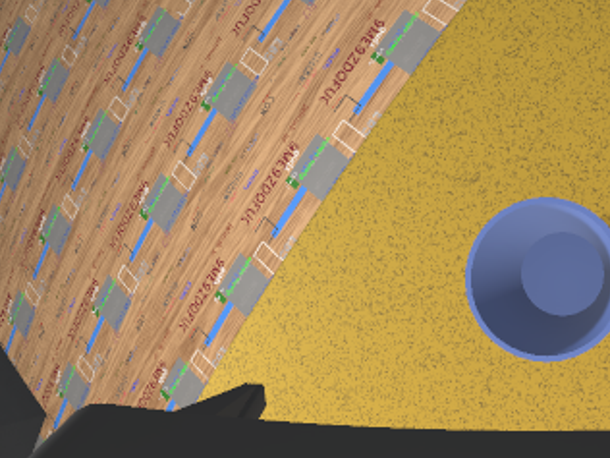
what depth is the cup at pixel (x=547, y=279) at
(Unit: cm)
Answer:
35.0 centimetres
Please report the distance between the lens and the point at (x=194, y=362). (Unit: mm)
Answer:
1528 millimetres
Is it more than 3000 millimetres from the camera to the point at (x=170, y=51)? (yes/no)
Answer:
no
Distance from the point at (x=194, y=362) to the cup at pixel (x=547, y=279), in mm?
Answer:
1288 millimetres
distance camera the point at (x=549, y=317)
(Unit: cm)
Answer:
34.0 centimetres
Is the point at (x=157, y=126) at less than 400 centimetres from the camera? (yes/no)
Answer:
yes
